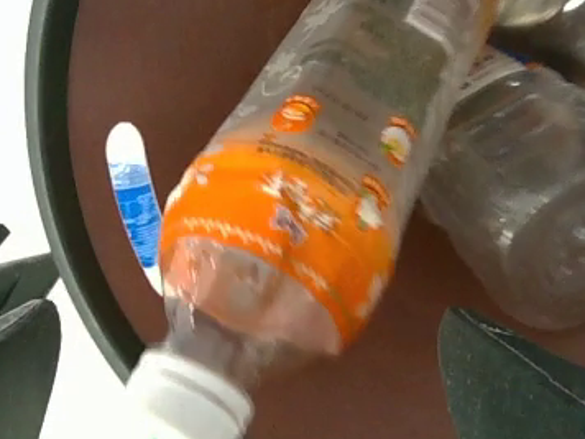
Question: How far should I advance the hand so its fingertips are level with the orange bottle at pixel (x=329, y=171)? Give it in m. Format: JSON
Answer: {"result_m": 0.048}

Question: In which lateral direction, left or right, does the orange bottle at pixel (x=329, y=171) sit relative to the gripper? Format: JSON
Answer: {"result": "right"}

